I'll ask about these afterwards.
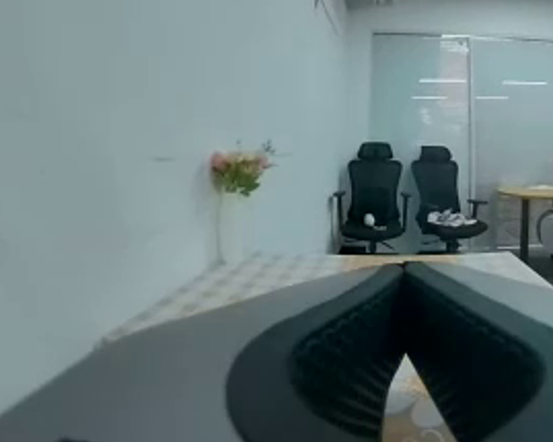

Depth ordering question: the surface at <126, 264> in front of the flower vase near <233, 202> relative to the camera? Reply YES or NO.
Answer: YES
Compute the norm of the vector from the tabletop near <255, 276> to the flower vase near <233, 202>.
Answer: 21.9 cm
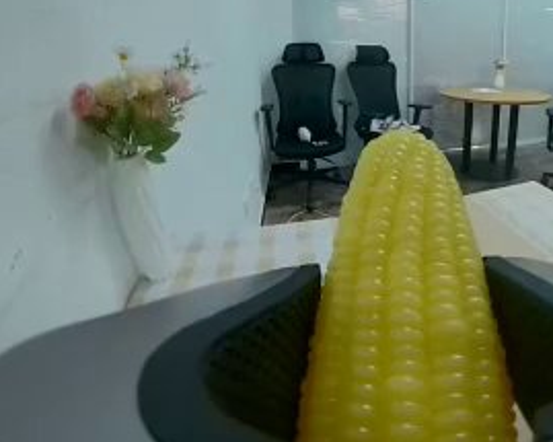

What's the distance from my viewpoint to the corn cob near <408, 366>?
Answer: 8.1 cm
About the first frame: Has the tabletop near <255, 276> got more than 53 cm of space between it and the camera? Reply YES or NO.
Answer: YES
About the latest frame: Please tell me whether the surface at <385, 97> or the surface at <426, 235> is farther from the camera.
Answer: the surface at <385, 97>
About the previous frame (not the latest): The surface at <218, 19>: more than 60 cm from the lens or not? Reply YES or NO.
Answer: YES
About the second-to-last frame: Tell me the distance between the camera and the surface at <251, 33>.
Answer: 100.5 cm
